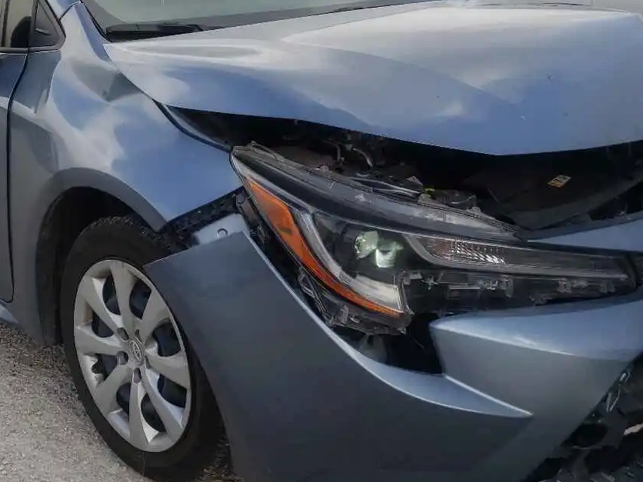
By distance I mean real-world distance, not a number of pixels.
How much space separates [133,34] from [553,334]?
4.38ft

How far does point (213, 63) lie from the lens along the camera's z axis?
2344 mm

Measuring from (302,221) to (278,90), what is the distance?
0.33 m

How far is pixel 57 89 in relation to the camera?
2.57 metres

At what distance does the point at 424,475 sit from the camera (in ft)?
6.77

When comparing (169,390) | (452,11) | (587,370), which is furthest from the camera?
(452,11)

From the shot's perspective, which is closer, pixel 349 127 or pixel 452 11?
pixel 349 127

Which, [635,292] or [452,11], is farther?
[452,11]

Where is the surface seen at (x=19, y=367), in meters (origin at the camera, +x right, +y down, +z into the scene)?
(-1.00, 0.42, 3.27)

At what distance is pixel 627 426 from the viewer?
212 cm

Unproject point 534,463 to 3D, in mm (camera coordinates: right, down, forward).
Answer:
(416, 436, 2036)

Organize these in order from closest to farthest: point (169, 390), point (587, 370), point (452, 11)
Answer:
1. point (587, 370)
2. point (169, 390)
3. point (452, 11)

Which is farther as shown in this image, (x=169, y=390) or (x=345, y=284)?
(x=169, y=390)

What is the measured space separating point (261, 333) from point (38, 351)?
5.05ft

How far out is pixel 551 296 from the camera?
2068mm

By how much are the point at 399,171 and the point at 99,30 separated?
0.91m

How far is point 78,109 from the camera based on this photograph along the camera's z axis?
249cm

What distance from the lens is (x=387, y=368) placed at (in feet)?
6.61

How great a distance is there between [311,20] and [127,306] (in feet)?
3.14

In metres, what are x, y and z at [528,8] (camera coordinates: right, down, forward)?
(0.60, -0.67, 2.92)

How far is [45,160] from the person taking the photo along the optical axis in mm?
2554

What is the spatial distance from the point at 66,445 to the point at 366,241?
49.9 inches

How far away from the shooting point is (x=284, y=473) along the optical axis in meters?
2.19
